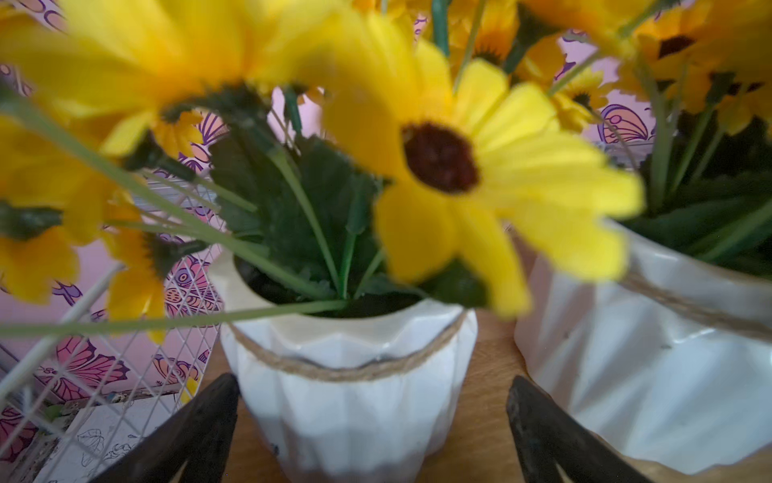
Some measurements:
Say how far the tool tip is from the white ribbed sunflower pot at <358, 425>. [millimeters]
25
